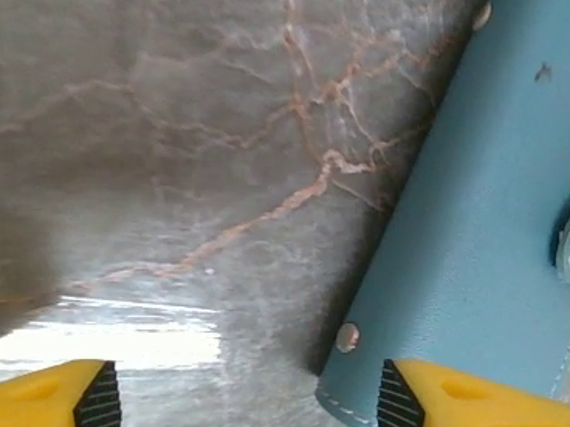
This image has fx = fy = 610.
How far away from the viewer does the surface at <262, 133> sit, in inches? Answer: About 4.5 inches.
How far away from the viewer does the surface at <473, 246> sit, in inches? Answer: About 5.0 inches.
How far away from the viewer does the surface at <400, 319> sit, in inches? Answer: About 5.1 inches.
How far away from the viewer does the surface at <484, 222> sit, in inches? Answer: About 5.0 inches.
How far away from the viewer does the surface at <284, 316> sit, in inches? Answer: About 5.3 inches.
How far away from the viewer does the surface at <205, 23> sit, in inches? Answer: About 4.0 inches.
